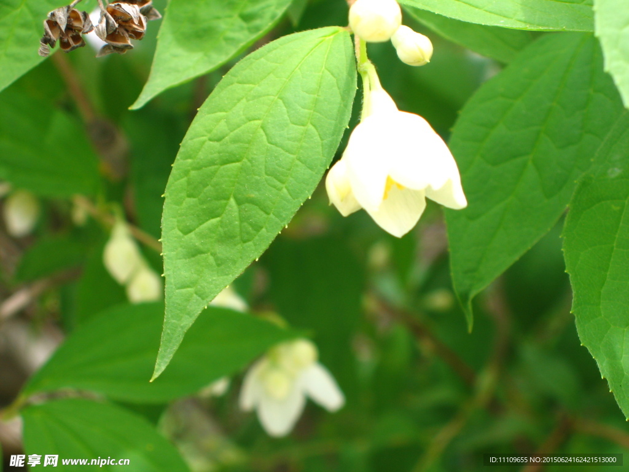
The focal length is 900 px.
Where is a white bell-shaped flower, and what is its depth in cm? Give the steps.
Pixel: (394, 167)
Opposite edges: (360, 123), (424, 208)
Apparent size = √((424 - 360)² + (208 - 123)²) = 106 px
Physical size ≈ 1.7 cm
Distance = focal length × physical size / apparent size = 900 × 1.7 / 106 = 14.4 cm
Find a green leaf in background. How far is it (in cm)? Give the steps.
Pixel: (250, 165)
Opposite edges: (157, 374), (333, 27)
Apparent size = √((333 - 157)² + (374 - 27)²) = 389 px
Physical size ≈ 6.1 cm
Distance = focal length × physical size / apparent size = 900 × 6.1 / 389 = 14.1 cm
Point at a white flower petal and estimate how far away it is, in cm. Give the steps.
Pixel: (369, 161)
Opposite edges: (365, 209), (371, 115)
Apparent size = √((371 - 365)² + (209 - 115)²) = 94 px
Physical size ≈ 1.4 cm
Distance = focal length × physical size / apparent size = 900 × 1.4 / 94 = 13.4 cm
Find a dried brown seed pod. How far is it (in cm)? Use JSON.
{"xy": [64, 29], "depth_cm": 14.9}
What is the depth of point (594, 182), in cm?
14.6
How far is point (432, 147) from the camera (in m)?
0.139
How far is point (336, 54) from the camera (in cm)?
14.6
